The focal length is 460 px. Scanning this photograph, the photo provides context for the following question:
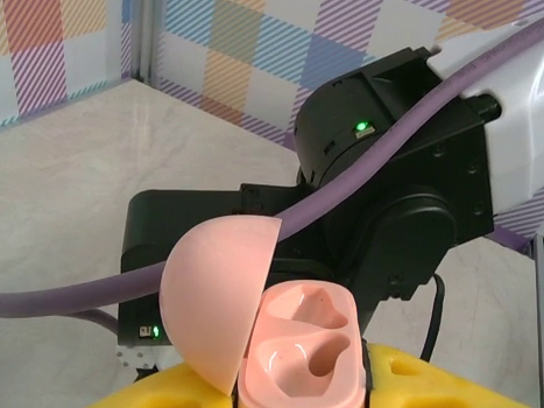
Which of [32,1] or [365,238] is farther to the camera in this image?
[32,1]

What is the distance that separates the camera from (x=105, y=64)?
78.3 cm

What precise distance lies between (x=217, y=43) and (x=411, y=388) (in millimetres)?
787

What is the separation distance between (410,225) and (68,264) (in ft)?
1.315

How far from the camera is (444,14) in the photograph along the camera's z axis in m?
0.610

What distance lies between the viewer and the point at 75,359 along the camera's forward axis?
38.7 cm

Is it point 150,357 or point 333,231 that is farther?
point 150,357

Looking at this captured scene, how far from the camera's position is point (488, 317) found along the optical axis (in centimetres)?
52.5

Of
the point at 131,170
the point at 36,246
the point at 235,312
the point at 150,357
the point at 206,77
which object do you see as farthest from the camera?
the point at 206,77

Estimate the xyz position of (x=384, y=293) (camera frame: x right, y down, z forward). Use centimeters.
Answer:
(4.4, 3.5, 17.7)

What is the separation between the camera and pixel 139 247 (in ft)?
0.578

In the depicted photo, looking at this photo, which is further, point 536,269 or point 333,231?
point 536,269

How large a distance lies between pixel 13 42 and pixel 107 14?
0.176m

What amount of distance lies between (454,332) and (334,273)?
0.379m

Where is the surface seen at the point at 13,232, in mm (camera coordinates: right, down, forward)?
(-263, 29, 480)

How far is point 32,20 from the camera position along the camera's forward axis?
2.036 ft

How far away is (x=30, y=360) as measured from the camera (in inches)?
14.89

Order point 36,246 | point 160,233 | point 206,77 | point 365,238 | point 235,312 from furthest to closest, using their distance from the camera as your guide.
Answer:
1. point 206,77
2. point 36,246
3. point 160,233
4. point 365,238
5. point 235,312

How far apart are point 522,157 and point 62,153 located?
1.866ft

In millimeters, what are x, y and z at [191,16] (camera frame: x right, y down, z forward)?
(-136, -318, 783)

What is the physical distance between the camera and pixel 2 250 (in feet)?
1.509

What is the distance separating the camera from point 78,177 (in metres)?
0.568

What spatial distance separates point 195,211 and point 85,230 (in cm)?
35.1
